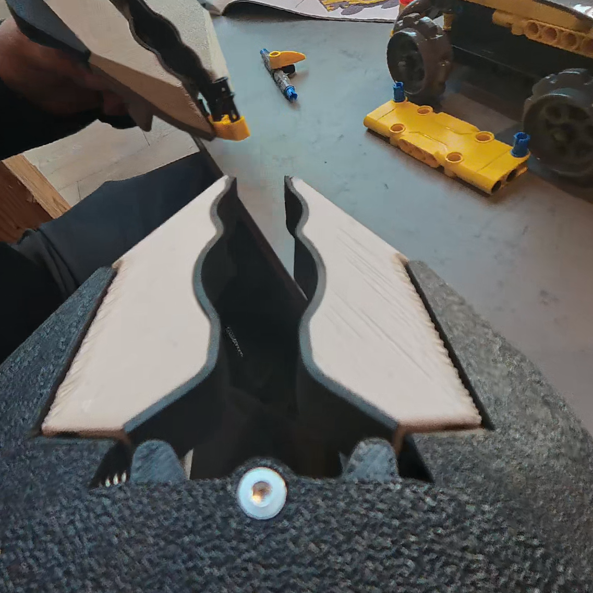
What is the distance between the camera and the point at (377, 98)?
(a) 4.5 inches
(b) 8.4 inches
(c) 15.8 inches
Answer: b
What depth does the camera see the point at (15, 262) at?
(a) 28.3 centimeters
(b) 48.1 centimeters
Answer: a
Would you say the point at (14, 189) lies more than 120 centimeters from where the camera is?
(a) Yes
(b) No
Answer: b
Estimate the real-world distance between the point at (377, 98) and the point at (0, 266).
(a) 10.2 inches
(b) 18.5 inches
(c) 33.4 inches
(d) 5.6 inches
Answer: a
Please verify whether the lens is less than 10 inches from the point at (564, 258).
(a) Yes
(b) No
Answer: a
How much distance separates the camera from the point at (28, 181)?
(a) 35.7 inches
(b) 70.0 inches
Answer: a
